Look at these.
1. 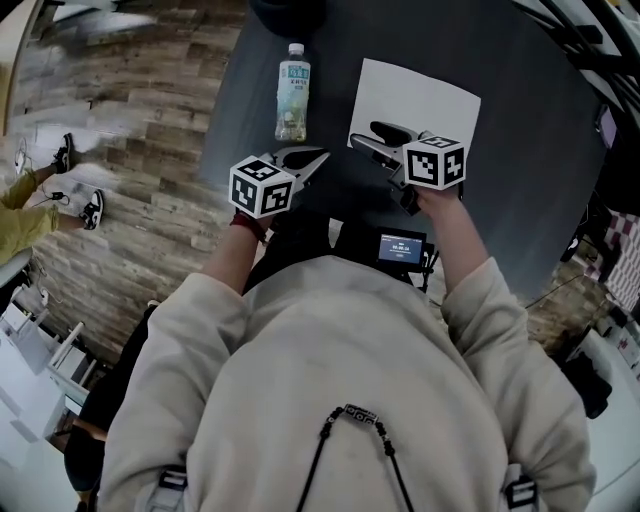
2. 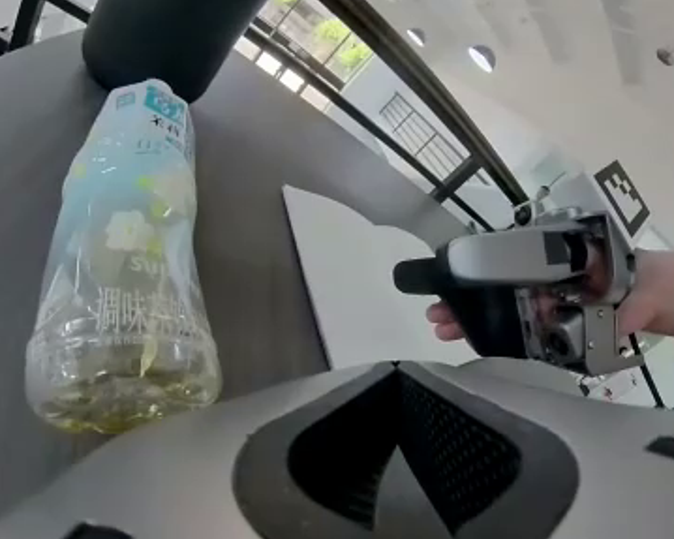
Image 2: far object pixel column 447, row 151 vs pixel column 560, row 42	pixel column 447, row 151
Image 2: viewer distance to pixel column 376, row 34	1.8 ft
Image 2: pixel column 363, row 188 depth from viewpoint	1.6 ft
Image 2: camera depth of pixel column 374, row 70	22.3 ft
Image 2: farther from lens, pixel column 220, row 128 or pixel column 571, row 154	pixel column 571, row 154
